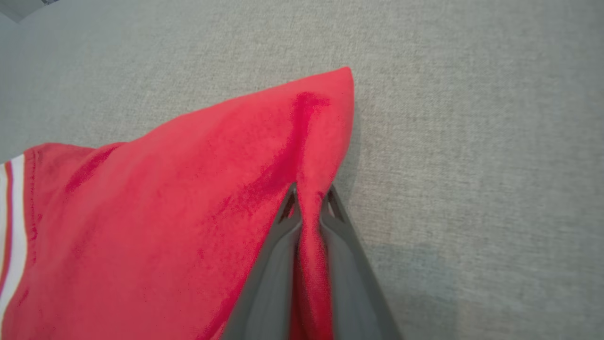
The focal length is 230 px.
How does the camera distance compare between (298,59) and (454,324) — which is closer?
(454,324)

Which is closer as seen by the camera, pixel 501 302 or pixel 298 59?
pixel 501 302

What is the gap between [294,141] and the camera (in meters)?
0.106

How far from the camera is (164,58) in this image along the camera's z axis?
0.633 ft

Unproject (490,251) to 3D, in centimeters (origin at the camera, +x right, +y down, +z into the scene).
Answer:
(8.5, 3.7, 10.1)

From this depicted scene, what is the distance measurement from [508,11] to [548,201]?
119mm

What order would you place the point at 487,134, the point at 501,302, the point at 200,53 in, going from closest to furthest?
the point at 501,302 → the point at 487,134 → the point at 200,53

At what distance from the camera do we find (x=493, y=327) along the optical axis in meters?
0.093

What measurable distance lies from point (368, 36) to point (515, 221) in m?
0.133

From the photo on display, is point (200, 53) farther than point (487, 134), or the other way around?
point (200, 53)

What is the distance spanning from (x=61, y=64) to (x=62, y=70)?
0.045ft

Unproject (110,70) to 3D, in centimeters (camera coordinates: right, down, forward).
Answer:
(-17.6, -9.2, 21.0)

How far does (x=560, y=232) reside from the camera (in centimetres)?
9.7

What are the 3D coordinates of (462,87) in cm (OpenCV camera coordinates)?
(8.9, -4.5, 12.6)

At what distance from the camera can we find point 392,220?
114mm

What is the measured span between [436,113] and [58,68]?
36.8cm

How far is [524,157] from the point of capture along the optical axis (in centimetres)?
10.9

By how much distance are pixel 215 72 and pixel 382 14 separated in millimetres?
125

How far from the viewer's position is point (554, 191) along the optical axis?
10.2 cm

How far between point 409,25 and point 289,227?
0.500 feet

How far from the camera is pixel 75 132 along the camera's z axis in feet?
0.637

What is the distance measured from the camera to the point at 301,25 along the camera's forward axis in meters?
0.169

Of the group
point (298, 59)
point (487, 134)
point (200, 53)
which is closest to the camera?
point (487, 134)
